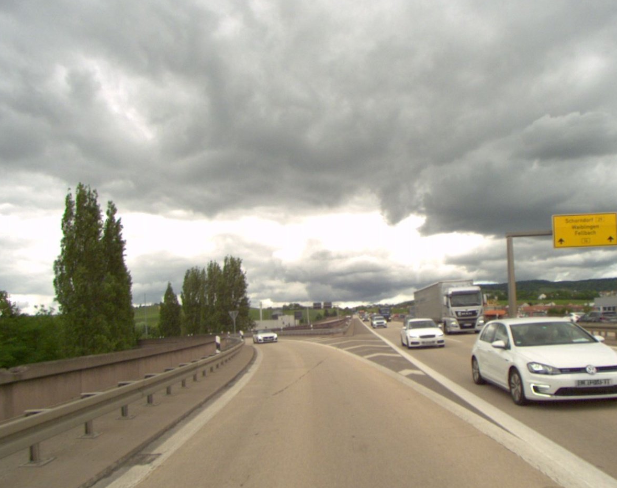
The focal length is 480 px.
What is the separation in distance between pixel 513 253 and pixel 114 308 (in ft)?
107

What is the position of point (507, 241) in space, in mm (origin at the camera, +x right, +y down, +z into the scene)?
(14710, -161, 34376)

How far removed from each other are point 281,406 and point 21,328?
125ft

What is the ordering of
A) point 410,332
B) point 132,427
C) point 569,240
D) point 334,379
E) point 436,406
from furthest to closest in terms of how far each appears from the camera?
point 569,240, point 410,332, point 334,379, point 436,406, point 132,427

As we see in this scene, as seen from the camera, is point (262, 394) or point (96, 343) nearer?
point (262, 394)

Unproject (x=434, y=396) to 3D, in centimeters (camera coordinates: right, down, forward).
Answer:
(265, 315, 939)

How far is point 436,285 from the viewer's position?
36.6m

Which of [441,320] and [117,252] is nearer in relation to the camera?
[441,320]

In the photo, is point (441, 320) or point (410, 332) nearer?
point (410, 332)

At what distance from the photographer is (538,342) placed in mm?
9339

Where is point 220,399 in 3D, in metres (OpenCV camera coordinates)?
(-2.04, 3.67, 10.94)

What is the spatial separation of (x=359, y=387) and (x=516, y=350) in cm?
404

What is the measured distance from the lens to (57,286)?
42703 millimetres

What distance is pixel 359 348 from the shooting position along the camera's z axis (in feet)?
81.7

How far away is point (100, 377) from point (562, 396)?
9.00 m

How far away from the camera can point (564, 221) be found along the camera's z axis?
33719mm

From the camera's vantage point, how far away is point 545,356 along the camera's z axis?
8.31 metres

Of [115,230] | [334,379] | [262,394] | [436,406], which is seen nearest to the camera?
[436,406]

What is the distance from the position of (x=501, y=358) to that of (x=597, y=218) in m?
30.6

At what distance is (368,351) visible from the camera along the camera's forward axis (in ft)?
74.9

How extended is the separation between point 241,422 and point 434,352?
13.7 metres

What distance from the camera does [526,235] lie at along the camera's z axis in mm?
34233

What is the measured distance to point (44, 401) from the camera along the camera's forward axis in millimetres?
7468
